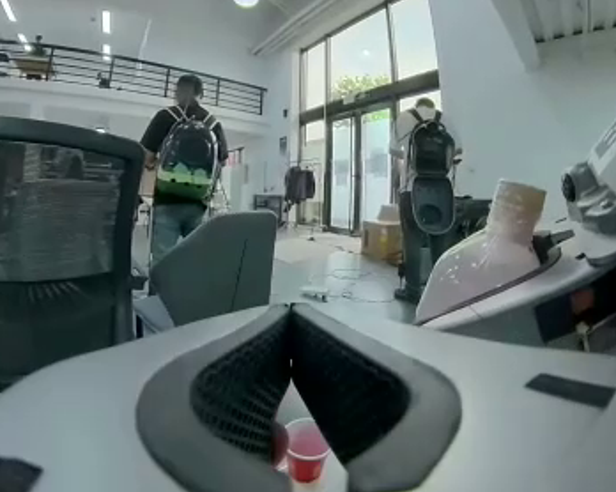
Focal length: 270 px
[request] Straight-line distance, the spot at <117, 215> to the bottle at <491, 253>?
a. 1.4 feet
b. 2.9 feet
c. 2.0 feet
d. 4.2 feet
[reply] c
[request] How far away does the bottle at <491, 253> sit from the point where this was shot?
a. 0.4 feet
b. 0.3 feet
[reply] a
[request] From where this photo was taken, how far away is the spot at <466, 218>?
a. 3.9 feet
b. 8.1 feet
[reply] b
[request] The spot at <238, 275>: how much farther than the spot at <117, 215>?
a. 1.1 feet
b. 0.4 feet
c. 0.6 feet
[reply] a
